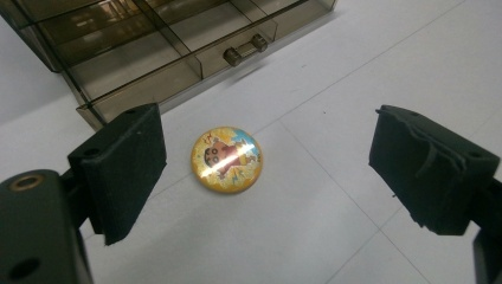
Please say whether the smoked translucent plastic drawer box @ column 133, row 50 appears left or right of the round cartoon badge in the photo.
left
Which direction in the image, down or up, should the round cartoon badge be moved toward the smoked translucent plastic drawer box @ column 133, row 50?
up
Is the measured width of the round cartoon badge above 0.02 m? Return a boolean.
True
